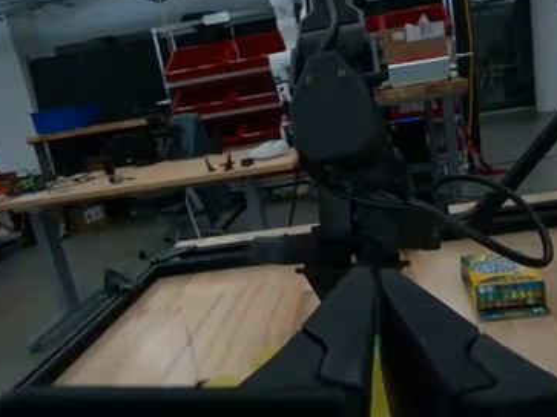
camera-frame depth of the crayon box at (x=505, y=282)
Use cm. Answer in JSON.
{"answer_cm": 50.0}

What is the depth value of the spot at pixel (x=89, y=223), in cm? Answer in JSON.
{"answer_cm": 536.8}

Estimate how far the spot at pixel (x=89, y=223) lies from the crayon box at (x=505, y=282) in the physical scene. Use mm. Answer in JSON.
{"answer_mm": 5328}

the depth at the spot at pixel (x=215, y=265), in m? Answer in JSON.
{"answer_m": 0.853}

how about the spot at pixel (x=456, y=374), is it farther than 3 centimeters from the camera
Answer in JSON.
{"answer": true}

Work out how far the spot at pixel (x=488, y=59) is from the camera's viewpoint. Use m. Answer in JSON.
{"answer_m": 4.936}

